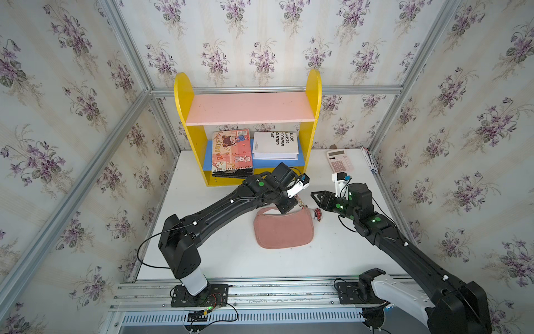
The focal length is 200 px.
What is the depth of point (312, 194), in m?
0.781
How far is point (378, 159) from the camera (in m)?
1.230
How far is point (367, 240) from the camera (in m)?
0.592
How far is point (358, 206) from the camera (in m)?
0.618
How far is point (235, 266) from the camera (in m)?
0.938
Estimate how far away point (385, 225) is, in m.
0.566
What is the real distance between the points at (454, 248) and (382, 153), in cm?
58.1
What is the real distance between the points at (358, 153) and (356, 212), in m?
0.693
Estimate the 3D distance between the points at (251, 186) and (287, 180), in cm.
12.1
